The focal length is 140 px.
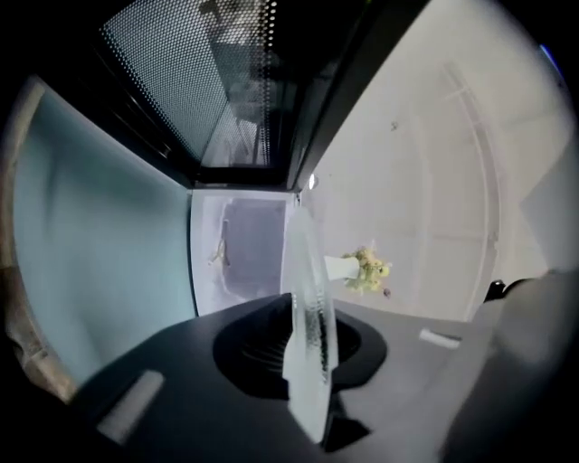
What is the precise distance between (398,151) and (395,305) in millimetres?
3247

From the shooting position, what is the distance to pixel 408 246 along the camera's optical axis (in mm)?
2189

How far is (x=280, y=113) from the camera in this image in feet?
0.318

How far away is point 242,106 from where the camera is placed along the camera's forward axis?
86 millimetres

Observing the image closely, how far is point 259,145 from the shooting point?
142 mm

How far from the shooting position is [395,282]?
7.713 feet

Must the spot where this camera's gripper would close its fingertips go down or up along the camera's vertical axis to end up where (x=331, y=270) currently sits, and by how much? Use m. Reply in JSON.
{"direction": "down", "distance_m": 0.080}

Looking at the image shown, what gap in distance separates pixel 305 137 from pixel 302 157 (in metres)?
0.033

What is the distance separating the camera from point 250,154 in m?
0.160

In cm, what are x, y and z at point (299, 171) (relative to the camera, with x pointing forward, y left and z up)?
(18.4, -1.0, 8.2)

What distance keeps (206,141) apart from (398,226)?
127.77 inches

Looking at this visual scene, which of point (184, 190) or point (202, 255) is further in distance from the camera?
point (202, 255)

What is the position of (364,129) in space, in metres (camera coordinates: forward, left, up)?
(2.759, -1.792, 2.521)

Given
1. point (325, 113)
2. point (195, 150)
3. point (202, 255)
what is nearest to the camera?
point (325, 113)

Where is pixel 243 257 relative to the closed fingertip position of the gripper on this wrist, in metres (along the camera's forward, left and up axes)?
(0.416, 0.205, -0.058)

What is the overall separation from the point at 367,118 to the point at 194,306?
427.8 cm

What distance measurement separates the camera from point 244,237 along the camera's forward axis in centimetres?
52.4

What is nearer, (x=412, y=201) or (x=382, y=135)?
(x=412, y=201)

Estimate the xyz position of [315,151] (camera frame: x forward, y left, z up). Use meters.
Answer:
(0.135, -0.024, 0.085)

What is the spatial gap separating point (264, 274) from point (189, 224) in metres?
0.360

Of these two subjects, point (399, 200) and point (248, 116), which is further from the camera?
point (399, 200)

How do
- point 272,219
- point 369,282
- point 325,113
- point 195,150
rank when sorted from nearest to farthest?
point 325,113
point 195,150
point 369,282
point 272,219

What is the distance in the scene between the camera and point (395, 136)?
218.7cm

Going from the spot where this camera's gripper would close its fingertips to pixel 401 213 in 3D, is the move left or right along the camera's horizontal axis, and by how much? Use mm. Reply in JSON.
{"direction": "right", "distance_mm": 2211}

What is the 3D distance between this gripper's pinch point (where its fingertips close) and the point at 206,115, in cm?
18.1

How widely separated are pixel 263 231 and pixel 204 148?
0.410 m

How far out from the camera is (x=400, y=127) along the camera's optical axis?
2.024 meters
